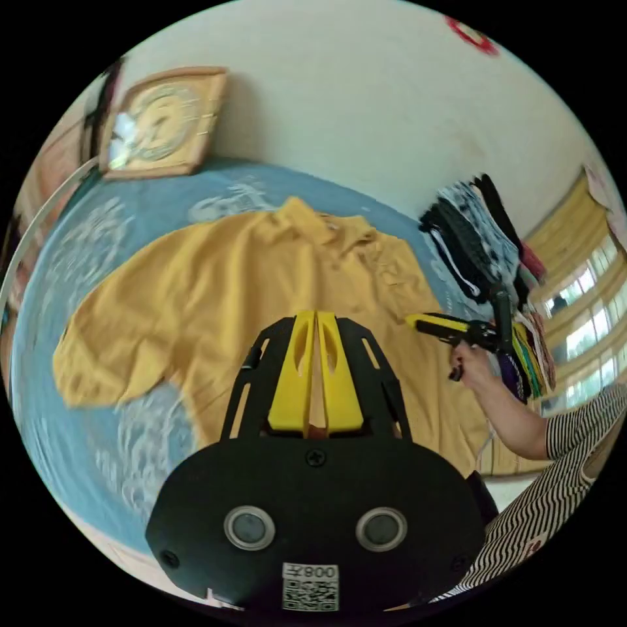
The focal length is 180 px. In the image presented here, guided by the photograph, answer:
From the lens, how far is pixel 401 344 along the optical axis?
366 millimetres

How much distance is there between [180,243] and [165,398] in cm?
26.5

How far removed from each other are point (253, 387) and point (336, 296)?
0.299 meters

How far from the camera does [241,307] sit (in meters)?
0.266

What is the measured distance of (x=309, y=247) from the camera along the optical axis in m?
0.378

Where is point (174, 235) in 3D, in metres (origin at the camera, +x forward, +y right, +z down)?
(0.270, -0.271, -0.160)

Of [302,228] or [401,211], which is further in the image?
[401,211]

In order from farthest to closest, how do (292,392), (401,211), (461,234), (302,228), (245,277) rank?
1. (401,211)
2. (461,234)
3. (302,228)
4. (245,277)
5. (292,392)

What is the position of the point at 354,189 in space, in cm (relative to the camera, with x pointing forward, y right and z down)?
(65.3, 16.4, -54.5)

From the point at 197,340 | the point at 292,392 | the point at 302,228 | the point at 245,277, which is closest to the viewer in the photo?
the point at 292,392

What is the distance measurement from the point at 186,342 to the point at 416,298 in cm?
51.2

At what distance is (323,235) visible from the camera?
0.376 meters

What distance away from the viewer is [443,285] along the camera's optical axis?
602 millimetres

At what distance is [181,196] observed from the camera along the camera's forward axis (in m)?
0.325

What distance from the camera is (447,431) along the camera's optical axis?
310 millimetres

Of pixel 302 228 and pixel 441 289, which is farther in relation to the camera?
pixel 441 289

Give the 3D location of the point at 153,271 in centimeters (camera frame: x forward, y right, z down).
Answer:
(23.2, -27.3, -8.0)

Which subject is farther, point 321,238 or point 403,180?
point 403,180

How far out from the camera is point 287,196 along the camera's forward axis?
457 mm

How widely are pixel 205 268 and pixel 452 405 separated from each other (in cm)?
60.5

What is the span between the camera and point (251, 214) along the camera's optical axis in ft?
1.158

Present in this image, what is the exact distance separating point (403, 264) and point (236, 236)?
44.8 centimetres

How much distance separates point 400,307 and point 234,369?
375 millimetres
